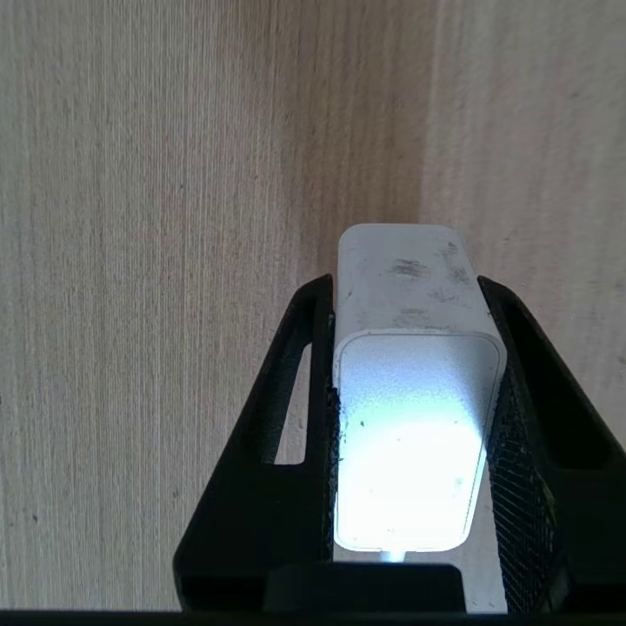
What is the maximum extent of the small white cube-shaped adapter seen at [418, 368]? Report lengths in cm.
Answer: 6.9 cm.
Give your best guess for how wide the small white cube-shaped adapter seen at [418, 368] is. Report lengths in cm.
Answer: 2.8 cm.
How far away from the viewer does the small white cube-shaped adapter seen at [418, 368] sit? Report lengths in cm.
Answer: 9.8 cm.
